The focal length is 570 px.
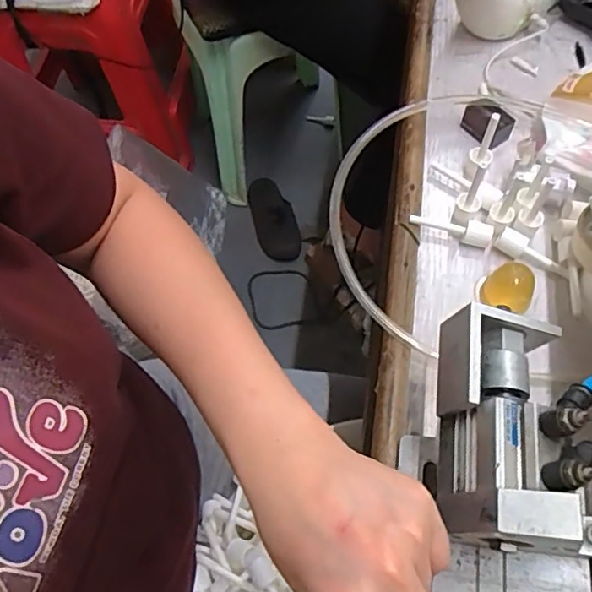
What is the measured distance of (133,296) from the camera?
1.081 feet

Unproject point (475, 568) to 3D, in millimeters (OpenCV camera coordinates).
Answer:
(102, 154, 318)

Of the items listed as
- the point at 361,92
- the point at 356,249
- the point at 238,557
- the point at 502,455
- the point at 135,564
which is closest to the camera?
the point at 502,455

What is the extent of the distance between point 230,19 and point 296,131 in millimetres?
551

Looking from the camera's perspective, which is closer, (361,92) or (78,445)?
(78,445)

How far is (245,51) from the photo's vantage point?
1045 millimetres

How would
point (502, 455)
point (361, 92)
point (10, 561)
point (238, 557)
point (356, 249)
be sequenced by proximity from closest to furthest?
point (10, 561), point (502, 455), point (238, 557), point (361, 92), point (356, 249)

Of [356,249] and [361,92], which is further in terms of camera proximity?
[356,249]

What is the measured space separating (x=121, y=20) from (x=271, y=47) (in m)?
0.30

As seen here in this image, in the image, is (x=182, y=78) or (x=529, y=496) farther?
(x=182, y=78)

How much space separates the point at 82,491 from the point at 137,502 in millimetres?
83

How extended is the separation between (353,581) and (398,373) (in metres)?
0.19

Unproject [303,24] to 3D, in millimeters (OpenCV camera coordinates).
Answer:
(13, -445, 934)

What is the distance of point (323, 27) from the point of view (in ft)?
3.03

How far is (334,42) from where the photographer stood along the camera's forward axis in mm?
934

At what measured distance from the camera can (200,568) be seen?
460 mm

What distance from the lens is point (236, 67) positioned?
3.555 ft

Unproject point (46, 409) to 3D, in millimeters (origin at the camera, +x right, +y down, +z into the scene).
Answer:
(-107, 49, 246)

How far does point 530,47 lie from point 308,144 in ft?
3.23

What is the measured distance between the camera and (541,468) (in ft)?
0.91

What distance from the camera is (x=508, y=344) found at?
331mm

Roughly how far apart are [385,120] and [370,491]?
0.31 m

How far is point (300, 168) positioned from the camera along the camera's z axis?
4.984 ft
